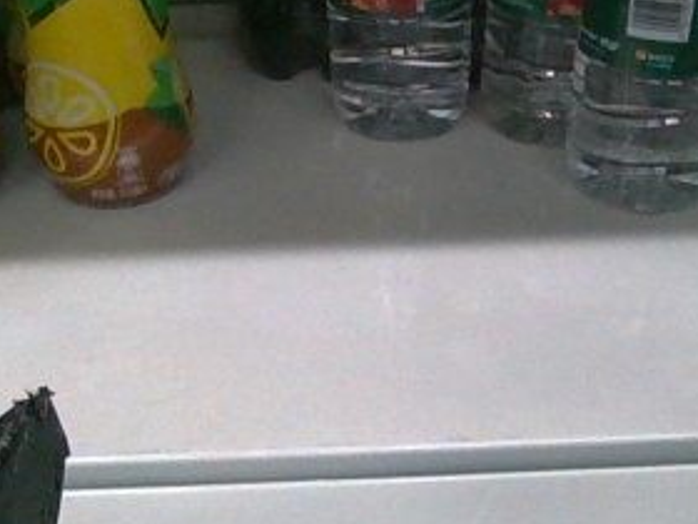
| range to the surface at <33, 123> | 39 cm |
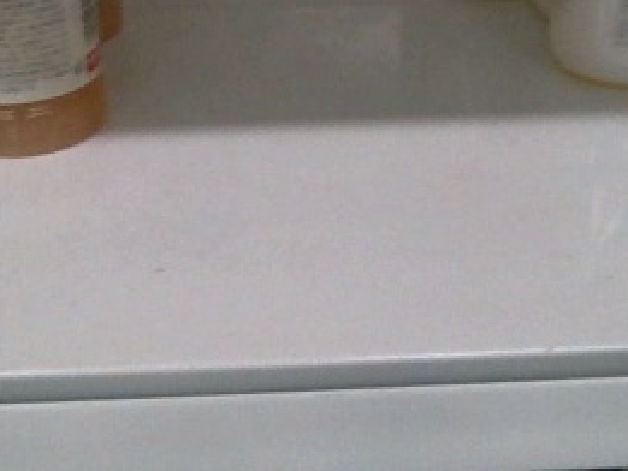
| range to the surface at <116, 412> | 27 cm |
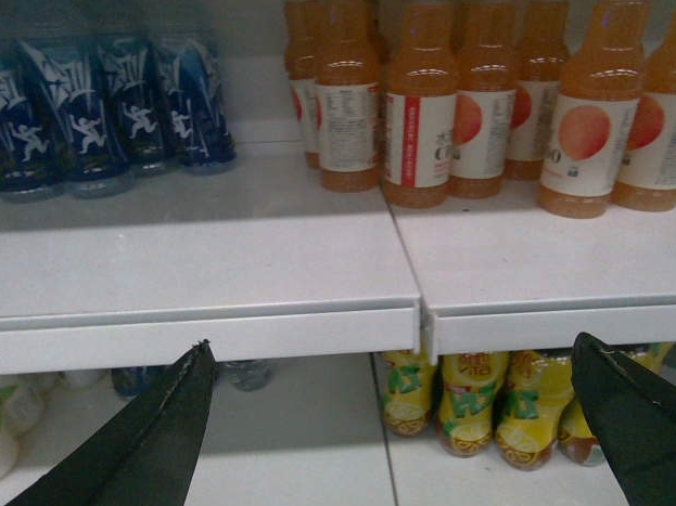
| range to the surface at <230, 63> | 52 cm |
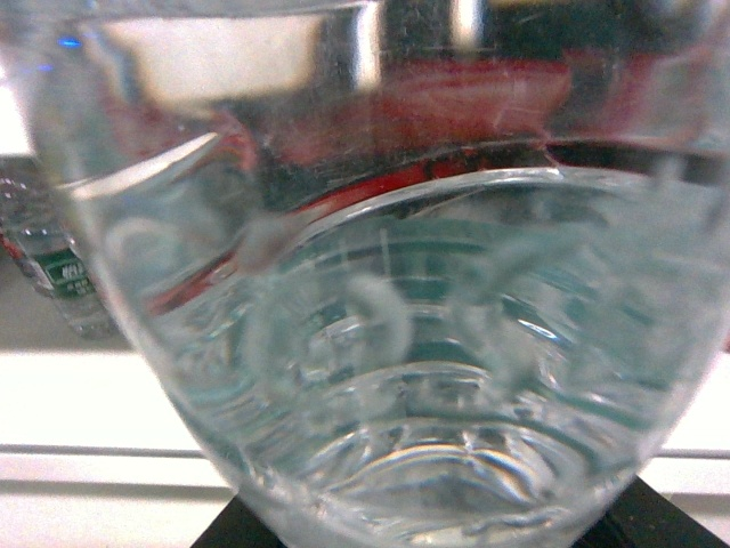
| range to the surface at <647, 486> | 7 cm |
